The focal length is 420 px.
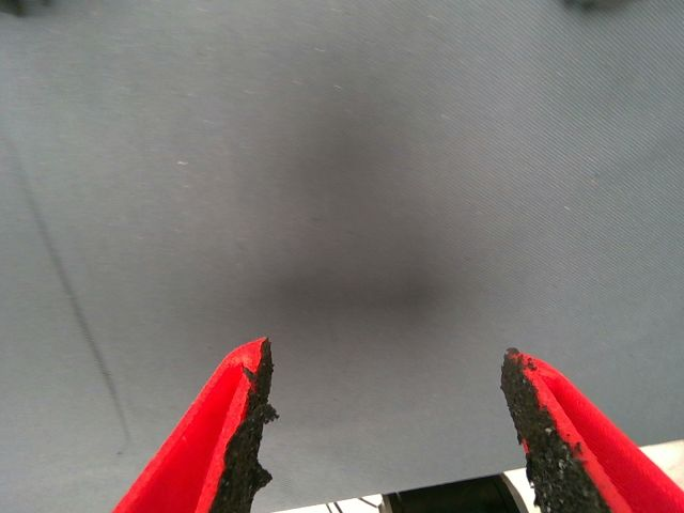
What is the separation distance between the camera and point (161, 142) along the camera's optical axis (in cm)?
16.1

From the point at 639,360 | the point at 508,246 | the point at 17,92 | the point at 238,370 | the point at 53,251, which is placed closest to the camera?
the point at 238,370

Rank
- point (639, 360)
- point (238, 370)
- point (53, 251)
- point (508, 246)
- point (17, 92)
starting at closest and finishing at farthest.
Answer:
point (238, 370)
point (17, 92)
point (53, 251)
point (508, 246)
point (639, 360)

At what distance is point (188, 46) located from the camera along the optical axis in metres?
0.150

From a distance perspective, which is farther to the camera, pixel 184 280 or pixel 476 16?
pixel 184 280

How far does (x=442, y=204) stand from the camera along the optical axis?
7.35 inches

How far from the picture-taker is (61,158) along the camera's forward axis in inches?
6.24

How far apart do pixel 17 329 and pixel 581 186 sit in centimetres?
26.3

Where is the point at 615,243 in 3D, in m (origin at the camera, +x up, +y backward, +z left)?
(0.009, -0.206, -0.133)

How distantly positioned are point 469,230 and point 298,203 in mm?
79

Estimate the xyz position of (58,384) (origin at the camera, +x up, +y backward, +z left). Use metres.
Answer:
(-0.058, -0.197, 0.139)

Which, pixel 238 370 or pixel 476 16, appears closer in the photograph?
pixel 238 370

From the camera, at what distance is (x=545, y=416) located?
0.075 m

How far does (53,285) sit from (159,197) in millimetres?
62

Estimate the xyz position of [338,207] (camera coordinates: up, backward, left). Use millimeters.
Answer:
(23, -181, 5)

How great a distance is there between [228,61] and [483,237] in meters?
0.132

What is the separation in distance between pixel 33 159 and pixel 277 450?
0.592 ft

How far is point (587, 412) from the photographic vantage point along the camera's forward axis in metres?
0.075

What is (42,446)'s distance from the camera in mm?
210

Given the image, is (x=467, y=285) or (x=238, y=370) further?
(x=467, y=285)

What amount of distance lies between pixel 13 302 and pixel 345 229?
14.7 cm

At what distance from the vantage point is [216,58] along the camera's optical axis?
0.152m

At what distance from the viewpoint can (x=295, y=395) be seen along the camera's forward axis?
218 mm
